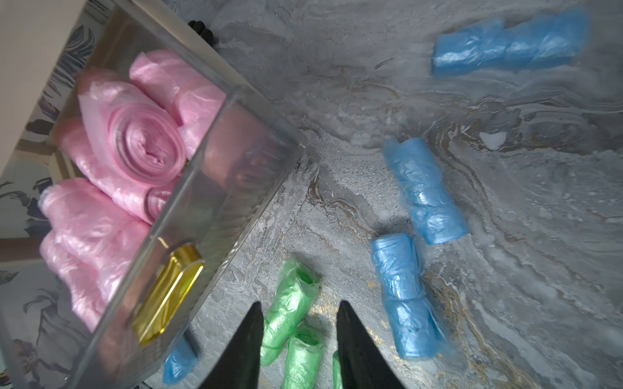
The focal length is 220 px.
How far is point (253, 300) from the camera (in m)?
0.305
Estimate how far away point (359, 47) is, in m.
0.290
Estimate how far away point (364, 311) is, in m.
0.246
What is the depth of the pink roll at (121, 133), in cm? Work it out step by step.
True size: about 3.9 cm
Edge pixels: (99, 160), (150, 100)
Size in the image = sqrt((150 - 99)^2 + (160 - 100)^2) = 79 px
Distance from the camera = focal length * true size / size in the image = 220 * 3.9 / 79 = 10.9 cm
